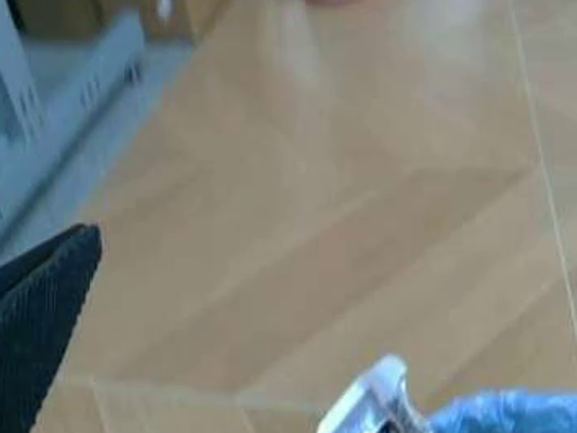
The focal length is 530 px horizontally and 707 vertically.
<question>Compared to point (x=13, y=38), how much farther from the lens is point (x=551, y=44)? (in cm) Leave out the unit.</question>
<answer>18.4</answer>
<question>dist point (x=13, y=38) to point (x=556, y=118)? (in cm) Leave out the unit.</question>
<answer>94.9</answer>
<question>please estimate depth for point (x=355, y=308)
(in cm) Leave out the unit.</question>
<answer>70.8</answer>
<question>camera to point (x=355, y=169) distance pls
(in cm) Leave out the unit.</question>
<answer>91.0</answer>
